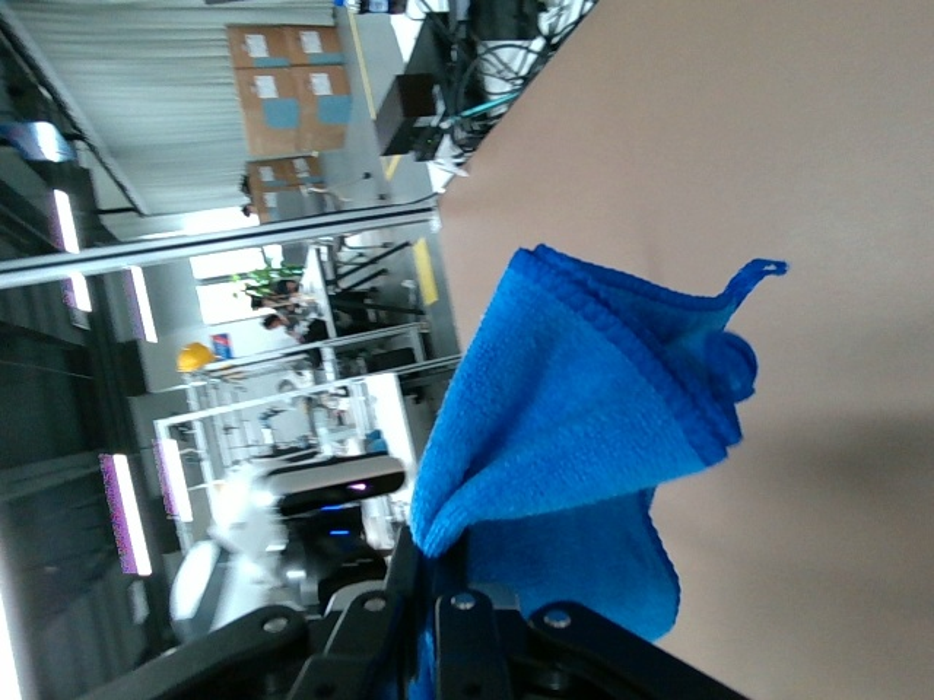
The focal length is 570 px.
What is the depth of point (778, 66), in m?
0.460
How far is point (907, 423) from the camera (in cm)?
42.0
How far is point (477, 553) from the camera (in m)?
0.163
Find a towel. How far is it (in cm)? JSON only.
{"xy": [601, 379], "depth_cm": 15.2}
